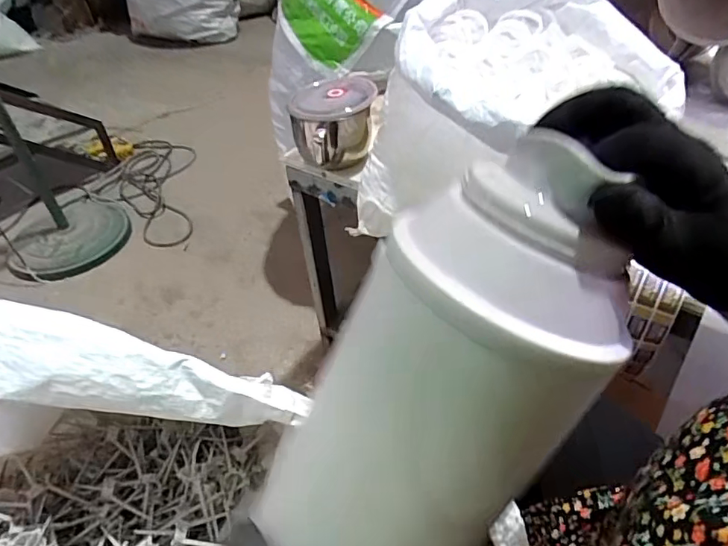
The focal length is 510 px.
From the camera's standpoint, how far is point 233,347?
1404mm

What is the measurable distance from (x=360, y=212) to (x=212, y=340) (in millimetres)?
782

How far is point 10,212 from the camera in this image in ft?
7.16

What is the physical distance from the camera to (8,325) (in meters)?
0.71

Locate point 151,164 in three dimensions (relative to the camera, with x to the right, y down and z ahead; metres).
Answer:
(-0.928, -0.475, 2.249)

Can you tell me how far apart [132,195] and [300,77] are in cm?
123.9

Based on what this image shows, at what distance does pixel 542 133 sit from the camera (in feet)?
0.84

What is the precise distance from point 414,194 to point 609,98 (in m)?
0.48

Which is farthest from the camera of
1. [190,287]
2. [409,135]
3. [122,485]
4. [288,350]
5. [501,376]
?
[190,287]

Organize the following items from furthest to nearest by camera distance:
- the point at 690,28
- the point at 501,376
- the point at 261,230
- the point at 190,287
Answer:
the point at 261,230, the point at 190,287, the point at 690,28, the point at 501,376

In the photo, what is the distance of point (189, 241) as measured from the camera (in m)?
1.83

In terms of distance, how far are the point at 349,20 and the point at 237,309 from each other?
2.732 ft

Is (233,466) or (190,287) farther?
(190,287)

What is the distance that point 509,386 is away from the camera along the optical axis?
0.845 ft

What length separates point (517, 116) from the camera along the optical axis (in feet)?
2.53

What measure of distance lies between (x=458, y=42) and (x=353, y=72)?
366 mm

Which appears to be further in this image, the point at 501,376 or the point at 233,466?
the point at 233,466

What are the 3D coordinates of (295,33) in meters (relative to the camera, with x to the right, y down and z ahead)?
(-0.162, -0.569, 1.223)

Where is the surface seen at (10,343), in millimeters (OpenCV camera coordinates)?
(-482, 96, 701)

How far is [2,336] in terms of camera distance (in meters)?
0.70

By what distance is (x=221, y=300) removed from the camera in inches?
61.03

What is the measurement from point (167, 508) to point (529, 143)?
38.70 inches

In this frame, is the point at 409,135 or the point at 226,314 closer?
the point at 409,135
